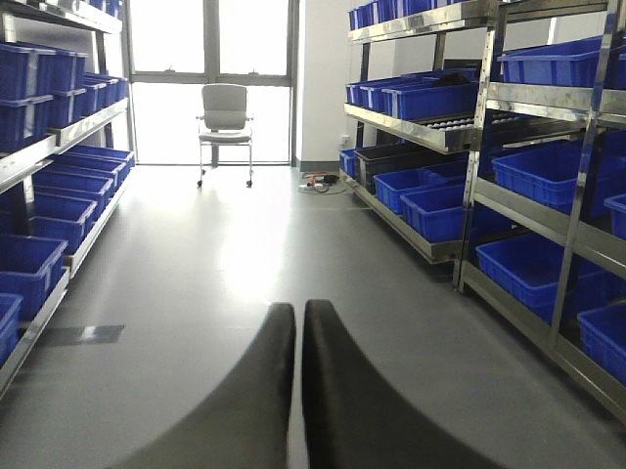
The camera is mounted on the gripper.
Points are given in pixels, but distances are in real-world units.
- How far would I have to move to get from pixel (606, 256) to pixel (607, 297) in a straight line?
- 0.32m
- Report the depth value at pixel (92, 180).
- 2.78m
- Which is farther from the spot the photo was taken from, pixel (606, 256) or pixel (373, 329)?
- pixel (373, 329)
- I want to know how far pixel (607, 297) is from the camera.
- 1.66m
